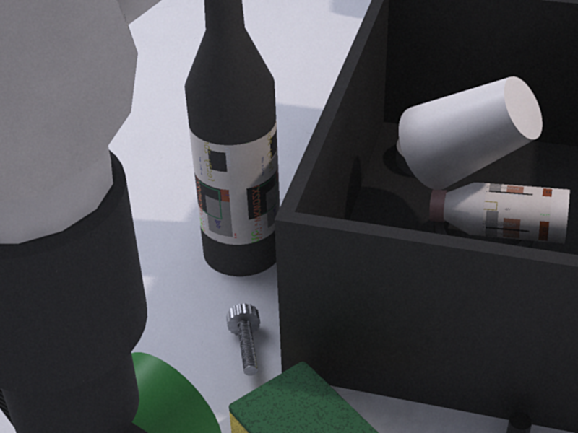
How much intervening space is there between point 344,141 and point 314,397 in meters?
0.241

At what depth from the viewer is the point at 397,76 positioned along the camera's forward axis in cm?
101.6

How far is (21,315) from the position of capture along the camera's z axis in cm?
32.1

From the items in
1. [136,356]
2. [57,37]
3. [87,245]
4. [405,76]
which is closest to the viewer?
[57,37]

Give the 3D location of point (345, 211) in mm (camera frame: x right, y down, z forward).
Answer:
(55, -5, 895)

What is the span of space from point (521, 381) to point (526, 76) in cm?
39.1

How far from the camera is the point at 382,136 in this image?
40.81 inches

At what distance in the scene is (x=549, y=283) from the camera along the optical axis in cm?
63.7

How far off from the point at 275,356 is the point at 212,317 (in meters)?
0.075

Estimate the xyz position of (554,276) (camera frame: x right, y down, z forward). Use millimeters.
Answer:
(180, 40, 631)

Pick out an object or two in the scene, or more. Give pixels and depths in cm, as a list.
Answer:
- cup [468,130]: 80.6 cm
- bottle [504,211]: 83.2 cm
- bolt [244,327]: 79.2 cm

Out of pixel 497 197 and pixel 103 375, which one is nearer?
pixel 103 375

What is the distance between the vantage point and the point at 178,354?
2.615 ft

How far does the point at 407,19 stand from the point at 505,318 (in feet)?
1.354

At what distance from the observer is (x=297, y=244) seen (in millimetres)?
676

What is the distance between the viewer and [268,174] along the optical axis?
81.2 centimetres

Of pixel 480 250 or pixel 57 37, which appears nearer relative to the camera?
pixel 57 37

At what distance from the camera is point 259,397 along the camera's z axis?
0.712m
